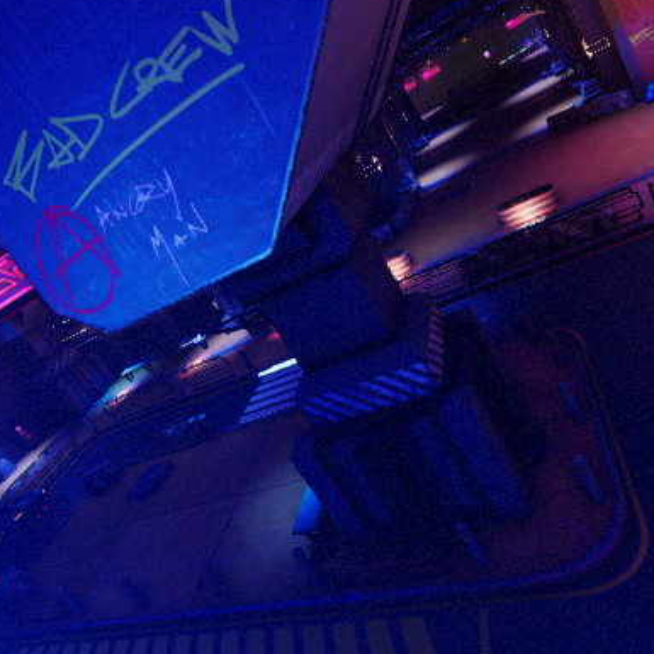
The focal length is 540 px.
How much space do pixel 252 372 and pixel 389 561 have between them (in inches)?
554

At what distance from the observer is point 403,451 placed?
36.4 ft

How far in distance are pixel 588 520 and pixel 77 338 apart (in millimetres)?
33482

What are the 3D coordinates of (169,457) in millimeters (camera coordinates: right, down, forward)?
(-6484, 5260, 21639)

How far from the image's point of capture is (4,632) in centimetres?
1680

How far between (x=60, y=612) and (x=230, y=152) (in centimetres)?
1631

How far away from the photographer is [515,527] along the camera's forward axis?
36.4 feet

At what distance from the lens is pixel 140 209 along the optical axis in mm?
6894

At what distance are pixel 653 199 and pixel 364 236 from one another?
1178 centimetres

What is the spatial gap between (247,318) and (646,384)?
2027 cm

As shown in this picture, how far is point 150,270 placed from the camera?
7350mm

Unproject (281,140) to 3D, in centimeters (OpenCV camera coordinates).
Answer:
(-55, -214, 607)

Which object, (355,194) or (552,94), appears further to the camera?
(552,94)

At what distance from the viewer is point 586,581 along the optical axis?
981cm

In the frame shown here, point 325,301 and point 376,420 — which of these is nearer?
point 325,301

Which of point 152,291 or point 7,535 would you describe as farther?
point 7,535

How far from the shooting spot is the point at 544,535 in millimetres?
10657

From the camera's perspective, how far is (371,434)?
1125cm

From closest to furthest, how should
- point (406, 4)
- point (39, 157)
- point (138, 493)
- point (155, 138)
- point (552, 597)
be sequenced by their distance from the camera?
point (155, 138) < point (39, 157) < point (552, 597) < point (406, 4) < point (138, 493)

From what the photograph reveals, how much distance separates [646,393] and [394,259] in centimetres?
1383

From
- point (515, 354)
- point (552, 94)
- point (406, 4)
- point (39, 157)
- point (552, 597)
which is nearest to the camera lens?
point (39, 157)

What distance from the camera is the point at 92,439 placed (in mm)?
29112

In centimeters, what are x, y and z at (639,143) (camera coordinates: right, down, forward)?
(1281, -773, 2414)
